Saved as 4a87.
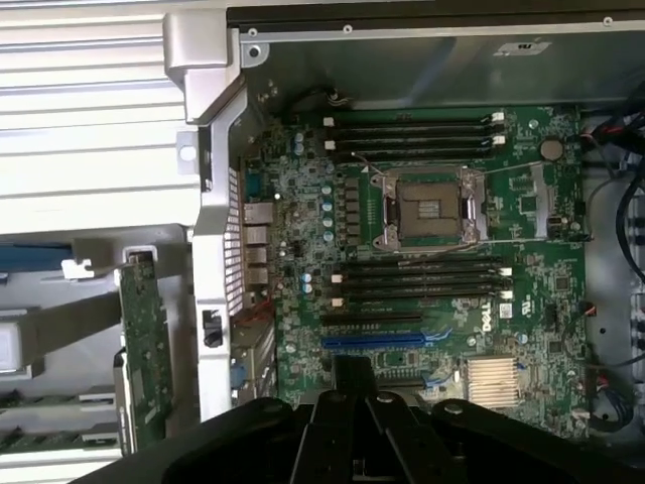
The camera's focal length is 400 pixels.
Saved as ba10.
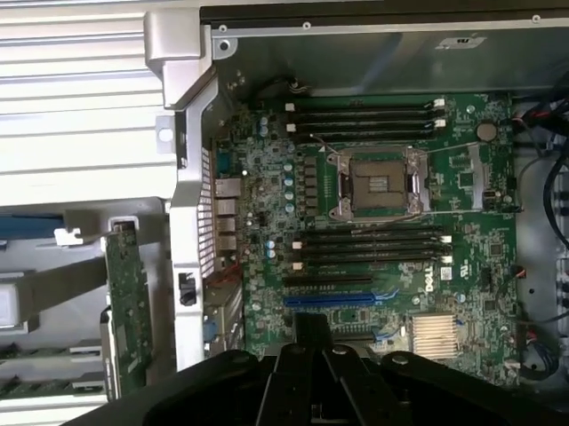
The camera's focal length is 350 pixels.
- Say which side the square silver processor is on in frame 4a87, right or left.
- right
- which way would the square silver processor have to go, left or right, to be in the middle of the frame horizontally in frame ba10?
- left
